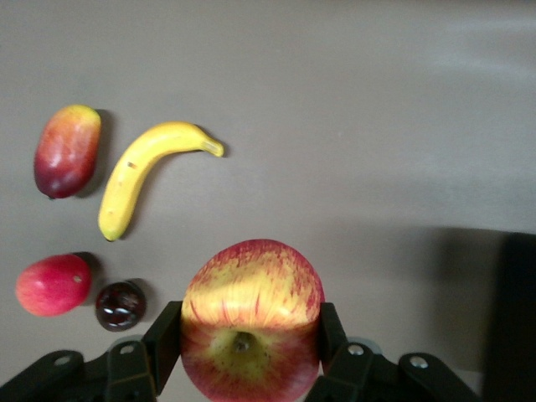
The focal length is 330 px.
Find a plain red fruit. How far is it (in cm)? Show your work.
Position in the image: (65, 152)
Endpoints: (59, 198), (73, 104)
Size in pixels = sqrt((73 - 59)^2 + (198 - 104)^2) = 95 px
Actual size ≈ 11.5 cm
Depth = focal length * actual size / size in pixels = 330 * 11.5 / 95 = 39.9 cm
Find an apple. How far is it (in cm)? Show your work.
Position in the image: (249, 313)
Endpoints: (181, 318), (318, 322)
Size in pixels = sqrt((318 - 181)^2 + (322 - 318)^2) = 137 px
Actual size ≈ 5.9 cm
Depth = focal length * actual size / size in pixels = 330 * 5.9 / 137 = 14.2 cm
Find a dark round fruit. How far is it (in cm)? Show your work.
Position in the image: (121, 301)
Endpoints: (115, 283), (126, 329)
Size in pixels = sqrt((126 - 115)^2 + (329 - 283)^2) = 47 px
Actual size ≈ 5.8 cm
Depth = focal length * actual size / size in pixels = 330 * 5.8 / 47 = 40.7 cm
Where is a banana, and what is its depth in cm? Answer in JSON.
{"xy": [170, 137], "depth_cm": 38.5}
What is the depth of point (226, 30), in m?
0.405
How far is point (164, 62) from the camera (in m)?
0.414
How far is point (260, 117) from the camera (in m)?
0.409
